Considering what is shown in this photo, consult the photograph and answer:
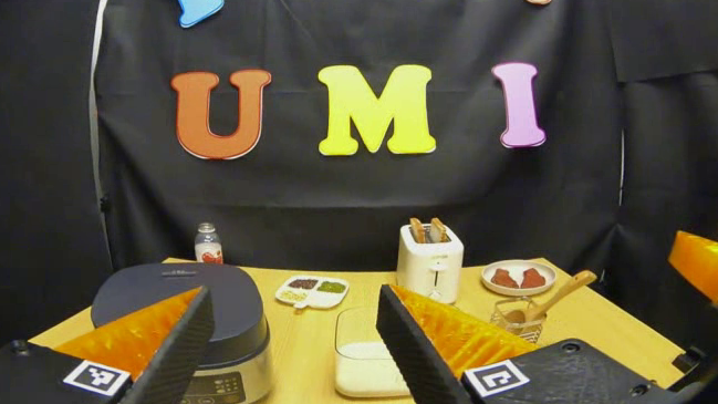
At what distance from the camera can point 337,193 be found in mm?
1026

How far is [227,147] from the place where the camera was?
0.970m

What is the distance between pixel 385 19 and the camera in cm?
93.2

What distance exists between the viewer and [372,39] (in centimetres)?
94.9

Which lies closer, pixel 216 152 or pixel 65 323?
pixel 65 323

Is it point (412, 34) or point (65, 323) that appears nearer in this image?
point (65, 323)

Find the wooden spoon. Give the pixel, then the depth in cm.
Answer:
(568, 289), 46.4 cm

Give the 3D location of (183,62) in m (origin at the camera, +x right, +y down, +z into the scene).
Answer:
(-0.544, -0.479, 0.915)

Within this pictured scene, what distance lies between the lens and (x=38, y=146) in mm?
718

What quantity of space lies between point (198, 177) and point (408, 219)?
2.111ft

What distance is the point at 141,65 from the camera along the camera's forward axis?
88.7 centimetres

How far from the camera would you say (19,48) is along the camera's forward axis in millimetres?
558

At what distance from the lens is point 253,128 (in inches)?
38.15

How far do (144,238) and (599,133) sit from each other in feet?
4.876

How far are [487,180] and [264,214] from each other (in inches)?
26.09

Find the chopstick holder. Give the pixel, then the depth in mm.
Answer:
(517, 314), 520 mm

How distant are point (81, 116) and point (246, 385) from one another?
105.1 cm

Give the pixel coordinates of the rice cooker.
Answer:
(238, 311)

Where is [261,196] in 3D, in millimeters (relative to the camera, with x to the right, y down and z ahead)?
(-282, -14, 1005)
